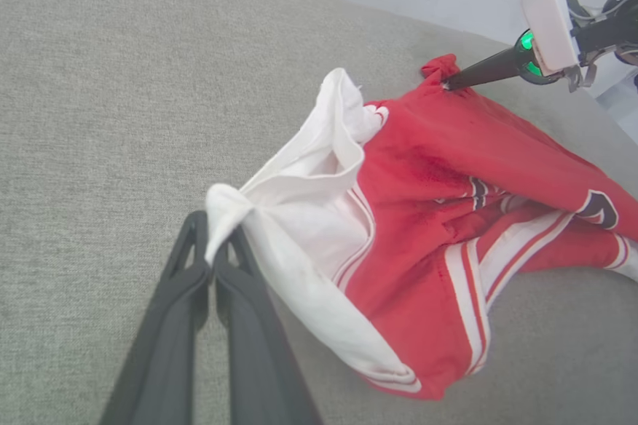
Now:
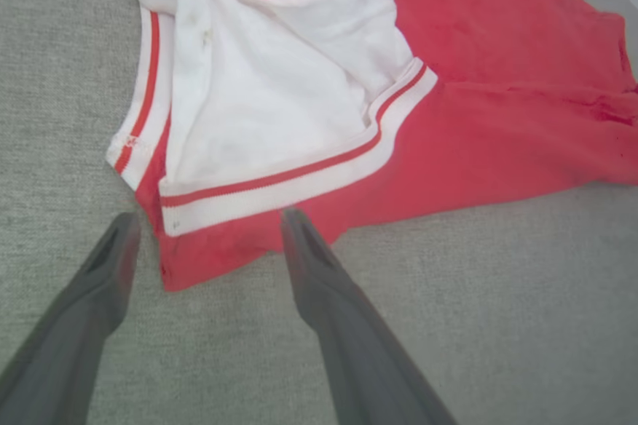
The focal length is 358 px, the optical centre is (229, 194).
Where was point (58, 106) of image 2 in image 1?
[93, 172]
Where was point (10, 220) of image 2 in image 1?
[59, 250]
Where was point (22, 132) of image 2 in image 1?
[68, 190]
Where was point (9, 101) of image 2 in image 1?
[59, 170]
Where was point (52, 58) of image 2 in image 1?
[88, 141]
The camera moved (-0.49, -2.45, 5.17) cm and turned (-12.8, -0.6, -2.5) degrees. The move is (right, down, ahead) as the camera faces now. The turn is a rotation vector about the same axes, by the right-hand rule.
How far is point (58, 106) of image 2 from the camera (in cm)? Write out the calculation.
In image 1: (93, 172)
Lens distortion: small
With the camera's turn undone = (93, 172) rotated by (12.8, 0.6, 2.5) degrees = (95, 83)
Parallax in x = 95 − 58 = 37 px
Pixels from centre = 95 − 229 = -134 px
Depth = (focal length × move right − pixels from centre × move ahead) ÷ parallax = (358 × (-0.49) − (-134) × 5.17) ÷ 37 = (-175.42 − (-692.78)) ÷ 37 = 517.36 ÷ 37 = 14.0 cm
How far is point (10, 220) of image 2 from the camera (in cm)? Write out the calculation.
In image 1: (59, 250)
Lens distortion: small
With the camera's turn undone = (59, 250) rotated by (12.8, 0.6, 2.5) degrees = (64, 162)
Parallax in y = 162 − 220 = -58 px
Pixels from centre = 162 − 194 = -32 px
Depth = (focal length × move down − pixels from centre × move ahead) ÷ parallax = (358 × (-2.45) − (-32) × 5.17) ÷ (-58) = (-877.1 − (-165.44)) ÷ (-58) = -711.66 ÷ (-58) = 12.3 cm
